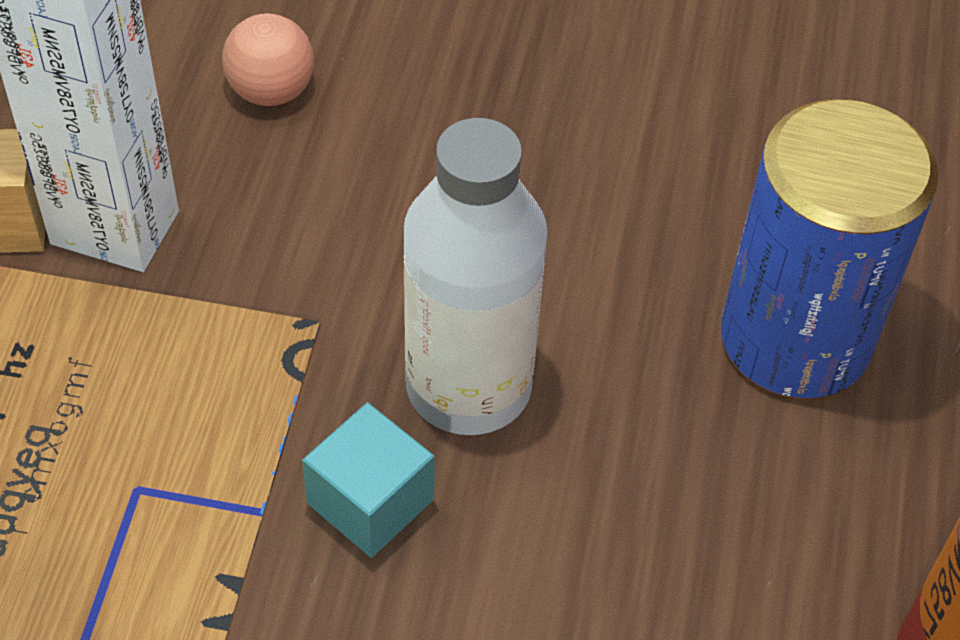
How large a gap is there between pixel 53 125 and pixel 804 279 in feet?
1.00

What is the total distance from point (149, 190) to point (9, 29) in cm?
10.8

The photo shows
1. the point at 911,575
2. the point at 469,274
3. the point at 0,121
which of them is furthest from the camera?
the point at 0,121

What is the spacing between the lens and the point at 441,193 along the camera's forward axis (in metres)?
0.61

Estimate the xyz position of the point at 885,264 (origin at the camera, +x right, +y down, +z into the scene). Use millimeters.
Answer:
(154, -21, 648)

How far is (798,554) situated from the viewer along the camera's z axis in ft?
2.24

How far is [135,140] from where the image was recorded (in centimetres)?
70.1

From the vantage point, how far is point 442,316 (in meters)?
0.65

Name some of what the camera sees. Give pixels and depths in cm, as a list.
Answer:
- ball (268, 59): 77.9 cm
- can (825, 246): 63.7 cm

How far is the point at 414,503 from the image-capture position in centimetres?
67.7

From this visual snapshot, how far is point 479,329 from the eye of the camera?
2.124ft

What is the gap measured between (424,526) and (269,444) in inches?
2.90

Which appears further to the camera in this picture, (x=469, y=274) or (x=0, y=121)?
(x=0, y=121)

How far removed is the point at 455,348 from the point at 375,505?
0.07 m

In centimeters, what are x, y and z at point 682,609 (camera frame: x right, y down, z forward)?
(7.9, 11.3, 66.7)

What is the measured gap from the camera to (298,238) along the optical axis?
767mm

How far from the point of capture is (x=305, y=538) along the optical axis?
26.79 inches

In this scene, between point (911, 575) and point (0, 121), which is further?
point (0, 121)
